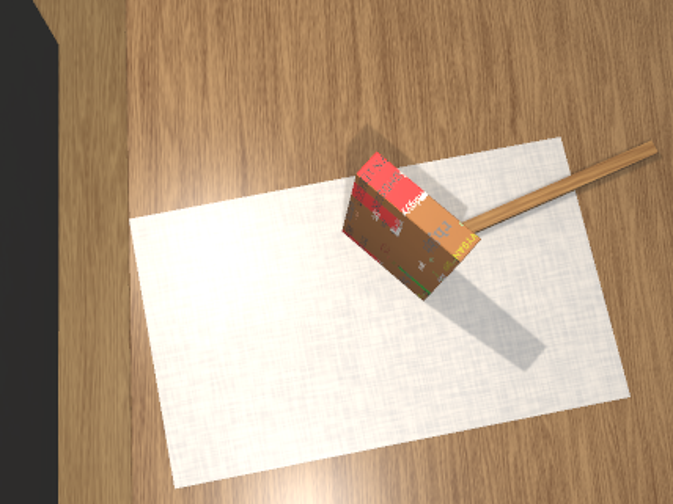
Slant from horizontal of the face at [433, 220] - 0 deg
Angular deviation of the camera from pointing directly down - 14 deg
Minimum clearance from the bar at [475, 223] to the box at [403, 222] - 43 mm
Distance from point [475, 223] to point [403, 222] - 168 mm
